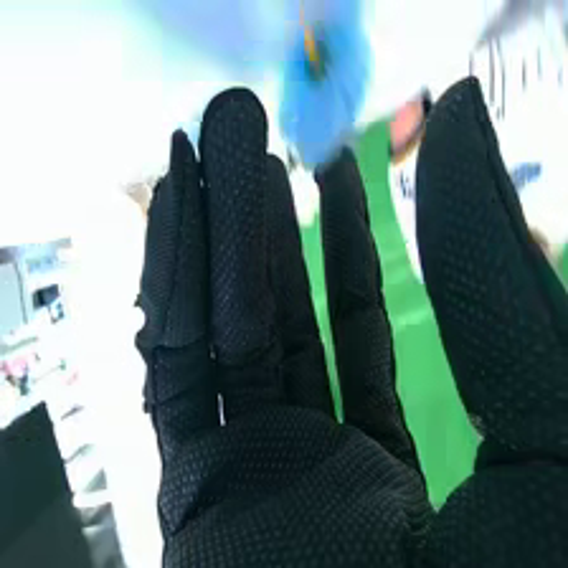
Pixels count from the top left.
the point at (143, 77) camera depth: 0.102 metres.
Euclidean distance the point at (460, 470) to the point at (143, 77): 1.608 metres.
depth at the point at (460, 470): 1.341 metres.
